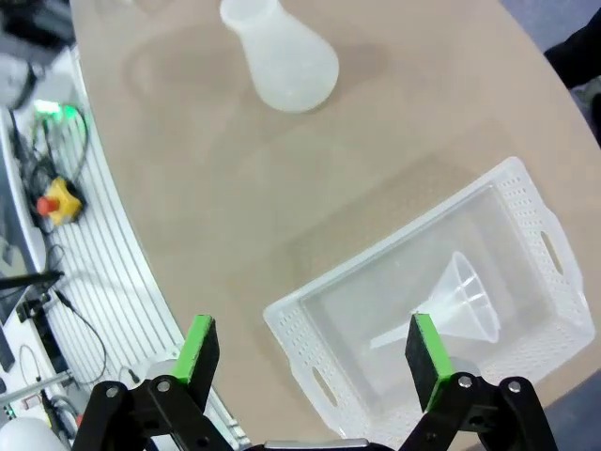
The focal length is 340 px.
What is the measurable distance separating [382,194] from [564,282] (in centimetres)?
22.7

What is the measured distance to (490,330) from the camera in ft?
1.13

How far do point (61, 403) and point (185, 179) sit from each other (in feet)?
2.39

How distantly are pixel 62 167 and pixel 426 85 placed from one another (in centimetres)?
78.3

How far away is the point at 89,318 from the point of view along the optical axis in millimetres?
656

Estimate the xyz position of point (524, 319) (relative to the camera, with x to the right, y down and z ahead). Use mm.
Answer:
(264, 105, 335)

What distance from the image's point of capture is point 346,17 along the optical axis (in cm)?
37.0

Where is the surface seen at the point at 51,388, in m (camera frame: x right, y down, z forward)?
(-0.640, 0.400, 0.628)

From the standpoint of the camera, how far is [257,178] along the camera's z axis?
15.85 inches

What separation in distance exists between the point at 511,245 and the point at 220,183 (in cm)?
35.7

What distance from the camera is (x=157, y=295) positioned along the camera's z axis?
608 mm

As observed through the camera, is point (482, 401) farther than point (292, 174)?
No

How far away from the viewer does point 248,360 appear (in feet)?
1.35

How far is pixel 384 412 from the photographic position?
375 mm

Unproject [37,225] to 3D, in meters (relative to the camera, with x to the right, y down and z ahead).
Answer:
(-0.676, -0.014, 0.680)

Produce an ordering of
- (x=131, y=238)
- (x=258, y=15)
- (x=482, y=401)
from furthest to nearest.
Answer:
(x=131, y=238)
(x=258, y=15)
(x=482, y=401)

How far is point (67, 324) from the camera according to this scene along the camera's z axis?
67.7cm

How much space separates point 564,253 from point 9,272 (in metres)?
1.11

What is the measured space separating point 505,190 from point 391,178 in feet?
0.42

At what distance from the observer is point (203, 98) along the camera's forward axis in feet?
1.37

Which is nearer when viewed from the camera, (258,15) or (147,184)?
(258,15)

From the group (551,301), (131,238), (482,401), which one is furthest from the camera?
(131,238)

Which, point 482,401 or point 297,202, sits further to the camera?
point 297,202
